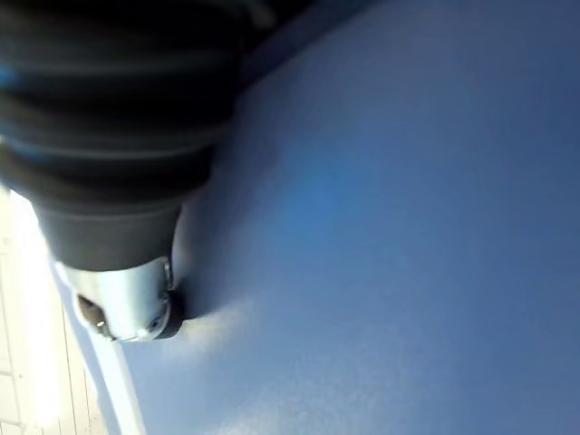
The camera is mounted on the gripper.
- Pixel (203, 343) — depth? Tell me briefly.
- Judging by eye, pixel (203, 343) is 5.3 inches from the camera.
- Is it pixel (290, 315) or pixel (80, 166) that's farther from the camera? Use a full sentence.
- Of pixel (290, 315) and pixel (80, 166), the camera is farther from pixel (290, 315).
- Would you say pixel (410, 168) sits under 5 inches away from the camera? Yes or no?
- Yes
- Judging by depth only, is pixel (492, 319) nearer to the viewer than pixel (321, 371)? Yes or no?
- Yes
- Give the depth of pixel (436, 404) relative to the camera. Use a full sentence.
- The estimated depth of pixel (436, 404) from the camera is 3.2 inches.
- Find the distance between pixel (410, 168) and pixel (436, 404). Tell me briefly.
- Pixel (410, 168) and pixel (436, 404) are 2.8 inches apart.
